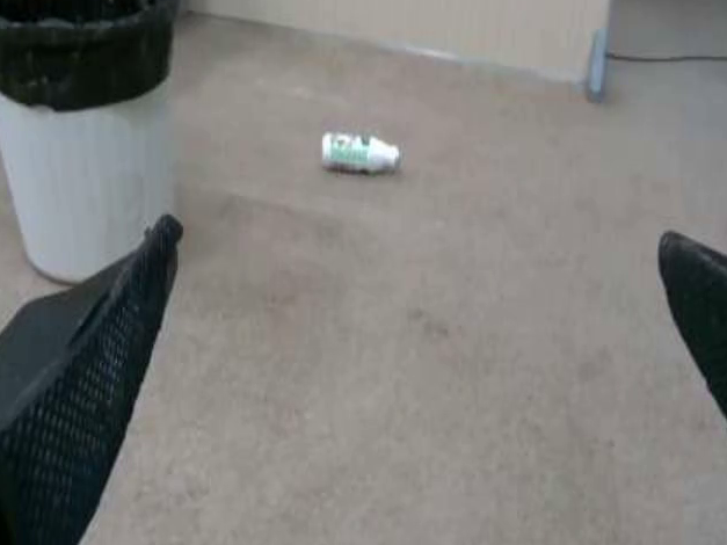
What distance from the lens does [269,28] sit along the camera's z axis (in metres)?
1.648

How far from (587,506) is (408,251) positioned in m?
0.392

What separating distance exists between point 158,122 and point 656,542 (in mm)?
648

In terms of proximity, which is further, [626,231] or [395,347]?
[626,231]

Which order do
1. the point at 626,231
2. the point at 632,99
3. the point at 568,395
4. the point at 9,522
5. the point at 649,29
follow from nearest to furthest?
the point at 9,522 → the point at 568,395 → the point at 626,231 → the point at 632,99 → the point at 649,29

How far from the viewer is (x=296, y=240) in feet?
2.744

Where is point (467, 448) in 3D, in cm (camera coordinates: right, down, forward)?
(10.6, 13.3, 57.2)

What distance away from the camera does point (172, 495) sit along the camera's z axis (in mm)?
515

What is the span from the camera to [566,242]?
887 millimetres

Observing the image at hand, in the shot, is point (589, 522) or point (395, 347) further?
point (395, 347)

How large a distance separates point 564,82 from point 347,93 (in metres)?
0.615

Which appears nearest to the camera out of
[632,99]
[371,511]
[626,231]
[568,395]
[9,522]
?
[9,522]

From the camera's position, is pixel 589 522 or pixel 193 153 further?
pixel 193 153

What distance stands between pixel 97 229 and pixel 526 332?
1.770 feet

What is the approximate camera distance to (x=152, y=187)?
72.9 cm

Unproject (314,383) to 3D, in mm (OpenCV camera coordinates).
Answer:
(-53, 91, 629)

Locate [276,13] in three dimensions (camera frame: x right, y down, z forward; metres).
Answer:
(-0.254, -0.570, 1.661)

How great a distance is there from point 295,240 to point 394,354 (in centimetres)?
24.0

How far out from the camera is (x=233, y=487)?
0.524 meters

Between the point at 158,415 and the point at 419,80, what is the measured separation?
1.030m

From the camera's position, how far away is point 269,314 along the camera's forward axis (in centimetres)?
71.0

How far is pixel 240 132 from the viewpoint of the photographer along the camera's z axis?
1.104 m

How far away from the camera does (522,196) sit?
3.264ft
